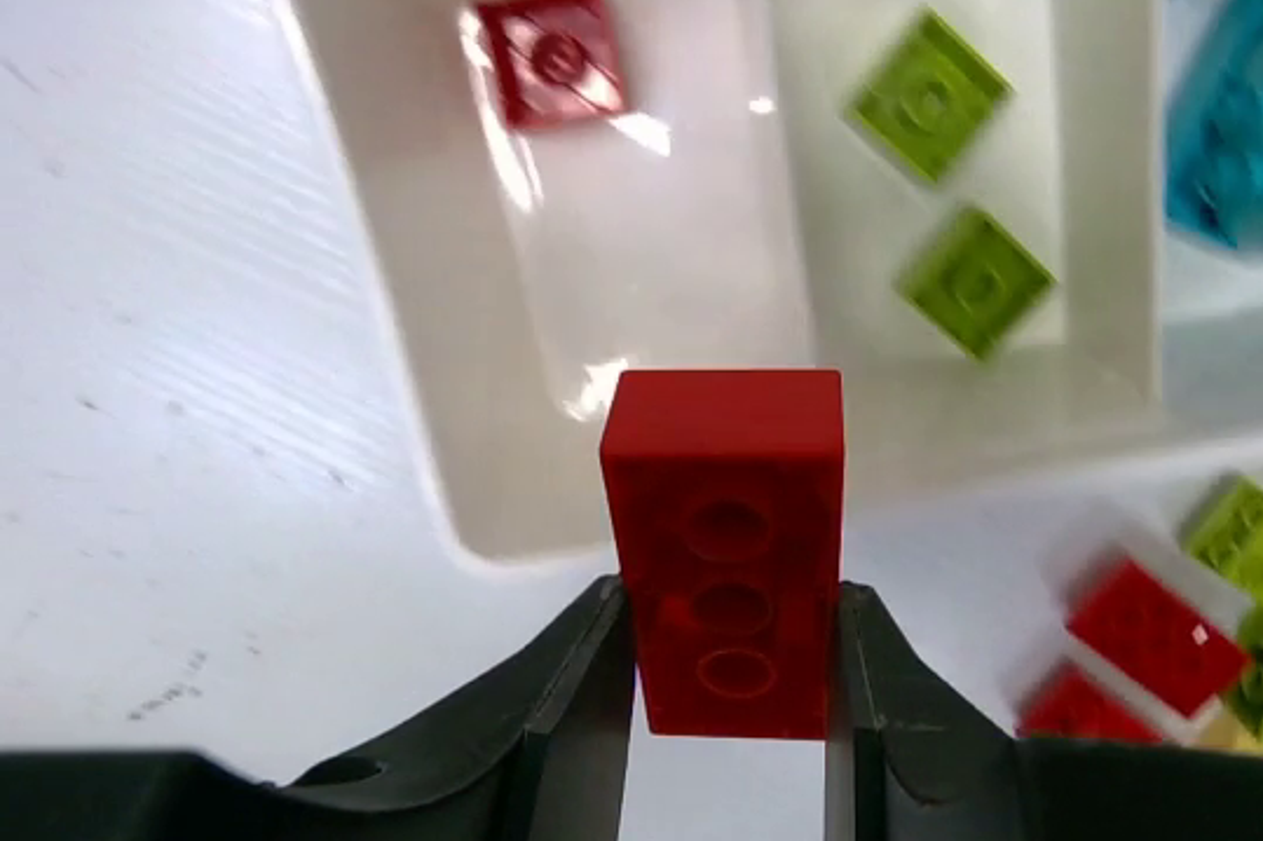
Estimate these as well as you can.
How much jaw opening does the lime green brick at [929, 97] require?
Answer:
Roughly 31 millimetres.
